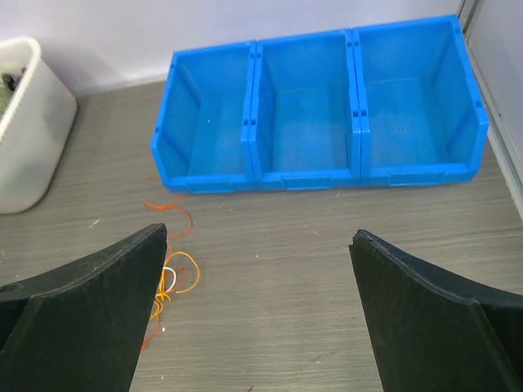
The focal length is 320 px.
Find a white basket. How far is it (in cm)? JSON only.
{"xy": [38, 116], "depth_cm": 58.4}
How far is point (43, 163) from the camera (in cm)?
60.4
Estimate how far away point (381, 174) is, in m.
0.44
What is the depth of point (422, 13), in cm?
61.4
